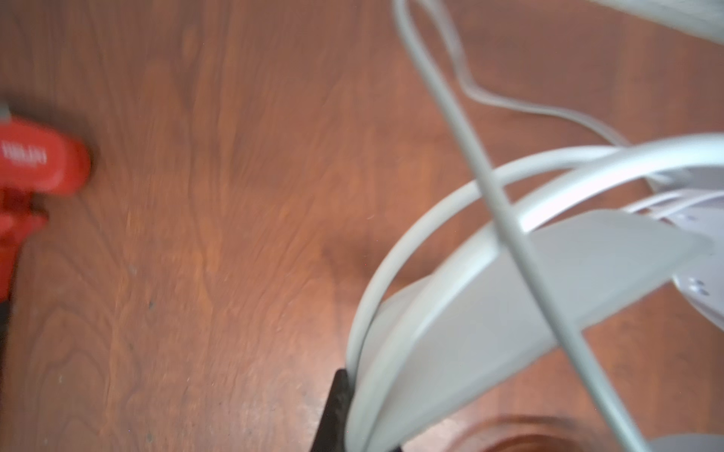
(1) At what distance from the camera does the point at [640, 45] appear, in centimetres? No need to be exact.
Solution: That's 24 centimetres.
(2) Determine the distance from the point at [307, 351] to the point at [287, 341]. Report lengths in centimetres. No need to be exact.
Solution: Straight line: 2 centimetres.
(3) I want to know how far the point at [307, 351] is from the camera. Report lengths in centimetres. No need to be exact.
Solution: 20 centimetres or so.
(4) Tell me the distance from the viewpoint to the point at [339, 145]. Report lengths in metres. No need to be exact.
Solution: Estimated at 0.20 metres.
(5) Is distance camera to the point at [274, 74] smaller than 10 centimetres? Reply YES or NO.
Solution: NO
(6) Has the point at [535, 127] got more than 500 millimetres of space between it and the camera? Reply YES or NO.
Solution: NO
